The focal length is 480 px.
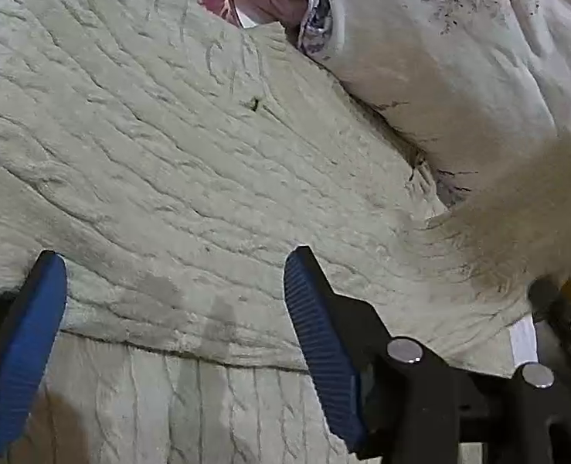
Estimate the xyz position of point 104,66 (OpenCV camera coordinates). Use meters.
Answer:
(-0.064, -0.058, 0.153)

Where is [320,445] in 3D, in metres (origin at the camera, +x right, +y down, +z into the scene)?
(0.019, 0.092, 0.190)

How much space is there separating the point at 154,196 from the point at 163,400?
0.225 feet

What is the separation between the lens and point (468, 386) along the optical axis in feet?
0.272

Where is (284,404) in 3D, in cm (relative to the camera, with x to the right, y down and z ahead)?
(0.2, 6.8, 18.1)

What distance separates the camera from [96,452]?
0.372 ft

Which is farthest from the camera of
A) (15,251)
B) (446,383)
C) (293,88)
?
(293,88)

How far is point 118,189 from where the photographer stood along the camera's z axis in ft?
0.476

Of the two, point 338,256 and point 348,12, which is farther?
point 348,12

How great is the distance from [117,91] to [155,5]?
5.9 cm

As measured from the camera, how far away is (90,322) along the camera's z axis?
12.5 cm

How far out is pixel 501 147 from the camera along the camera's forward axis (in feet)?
1.225

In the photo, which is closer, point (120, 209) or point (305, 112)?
point (120, 209)

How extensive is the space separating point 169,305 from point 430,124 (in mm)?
278

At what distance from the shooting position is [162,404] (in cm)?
13.6

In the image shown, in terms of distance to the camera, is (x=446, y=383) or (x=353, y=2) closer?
(x=446, y=383)

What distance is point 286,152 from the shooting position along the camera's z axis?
236mm

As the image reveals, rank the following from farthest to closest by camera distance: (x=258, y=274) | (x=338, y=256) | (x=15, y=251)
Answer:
1. (x=338, y=256)
2. (x=258, y=274)
3. (x=15, y=251)

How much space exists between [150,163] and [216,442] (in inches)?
3.92

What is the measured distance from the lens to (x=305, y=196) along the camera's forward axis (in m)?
0.232

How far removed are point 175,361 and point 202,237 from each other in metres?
0.047

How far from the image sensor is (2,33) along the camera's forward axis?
12.0cm

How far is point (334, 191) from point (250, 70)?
0.079 meters
